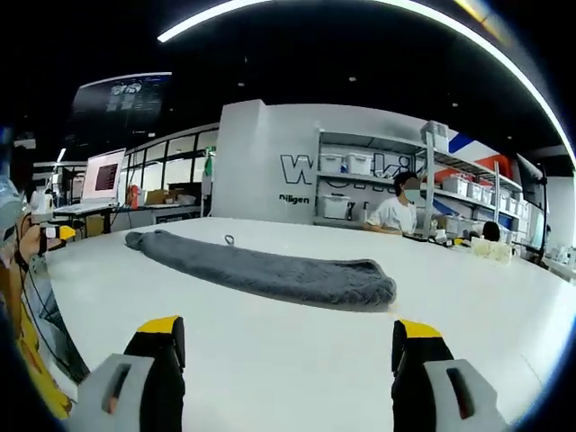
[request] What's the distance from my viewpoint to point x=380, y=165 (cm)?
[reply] I'd say 259.1 cm.
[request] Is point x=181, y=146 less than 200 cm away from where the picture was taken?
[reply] No.
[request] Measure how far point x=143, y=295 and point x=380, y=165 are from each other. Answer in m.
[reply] It's about 3.095 m.
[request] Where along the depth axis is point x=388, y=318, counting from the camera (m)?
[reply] It's 0.229 m away.
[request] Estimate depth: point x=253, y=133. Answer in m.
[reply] I'd say 2.661 m.
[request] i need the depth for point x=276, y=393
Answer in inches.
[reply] Approximately 4.6 in.
